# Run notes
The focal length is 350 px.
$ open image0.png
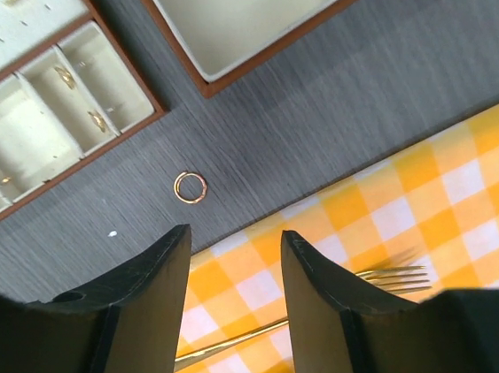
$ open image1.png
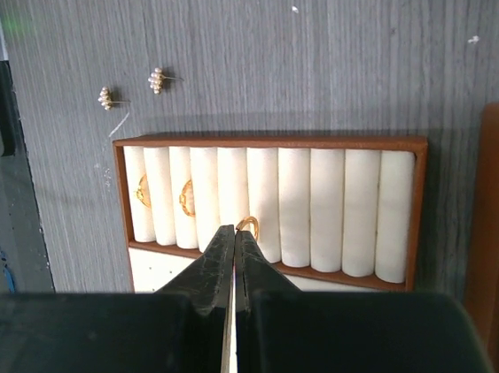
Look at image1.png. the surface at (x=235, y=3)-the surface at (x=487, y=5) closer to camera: surface at (x=487, y=5)
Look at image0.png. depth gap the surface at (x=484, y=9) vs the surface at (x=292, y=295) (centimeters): 10.4
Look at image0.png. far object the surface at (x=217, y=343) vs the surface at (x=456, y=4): surface at (x=217, y=343)
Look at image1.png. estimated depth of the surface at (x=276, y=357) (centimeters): 3.1
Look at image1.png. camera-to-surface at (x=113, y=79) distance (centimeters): 21.1
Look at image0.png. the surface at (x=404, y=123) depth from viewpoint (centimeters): 22.8
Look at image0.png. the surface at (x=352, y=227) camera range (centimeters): 23.6
